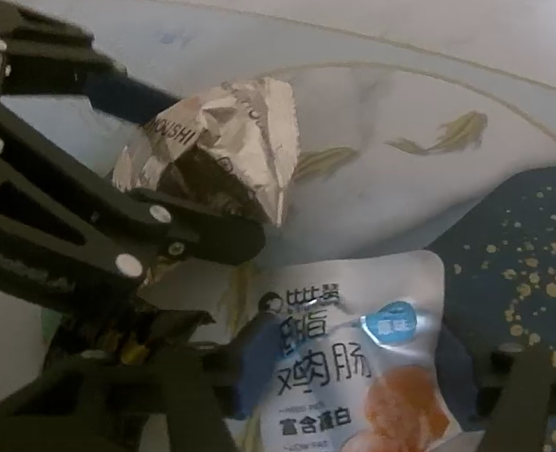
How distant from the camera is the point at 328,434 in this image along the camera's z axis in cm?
13.1

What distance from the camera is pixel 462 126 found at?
22.4 cm

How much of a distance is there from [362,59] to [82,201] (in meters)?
0.19

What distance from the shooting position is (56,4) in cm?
38.1

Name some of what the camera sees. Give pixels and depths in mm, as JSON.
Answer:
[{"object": "dark wrapper", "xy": [138, 335], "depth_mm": 149}, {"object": "white snack pouch", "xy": [362, 354], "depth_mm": 137}]

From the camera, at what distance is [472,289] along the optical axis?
0.569 feet

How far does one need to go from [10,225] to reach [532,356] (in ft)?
0.36

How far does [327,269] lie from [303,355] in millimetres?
29

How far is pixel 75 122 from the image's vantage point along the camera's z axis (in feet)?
0.88

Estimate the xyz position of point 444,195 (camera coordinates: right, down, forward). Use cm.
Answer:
(7.0, -1.3, 20.1)

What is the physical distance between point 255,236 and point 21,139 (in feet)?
0.28

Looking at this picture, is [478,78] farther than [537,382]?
Yes

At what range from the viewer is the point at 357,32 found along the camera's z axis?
28.2 centimetres

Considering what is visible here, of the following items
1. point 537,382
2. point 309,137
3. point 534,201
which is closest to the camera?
point 537,382

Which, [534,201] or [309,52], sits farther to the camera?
[309,52]

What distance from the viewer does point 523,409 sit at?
0.220ft

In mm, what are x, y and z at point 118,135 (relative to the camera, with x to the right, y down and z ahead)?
(-87, -48, 255)

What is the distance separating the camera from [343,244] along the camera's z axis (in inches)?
7.66
